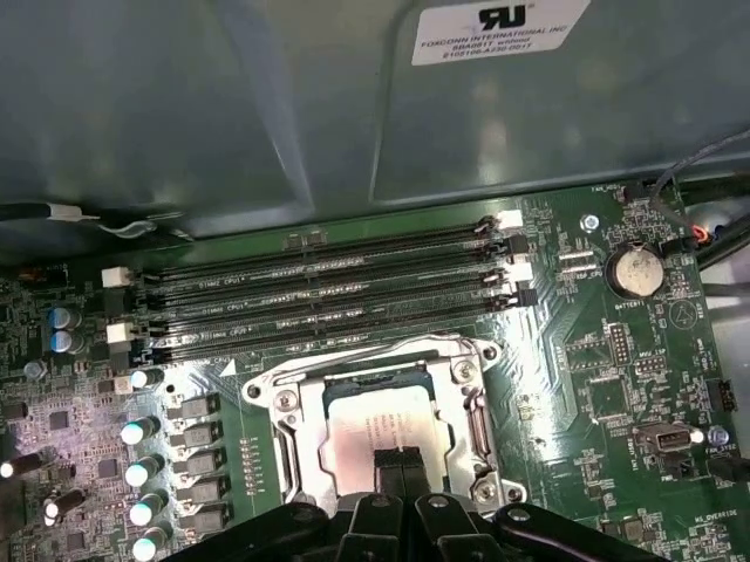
In the wrist camera image, does the coin battery need to be moved right or left to be at the cpu cover at x=294, y=412?
left
Is the coin battery too wide to be grasped by fingers that can open only to 0.05 metres? True or false?
false
Tell me whether the coin battery needs to go down or up in the image to reach the cpu cover at x=294, y=412.
down
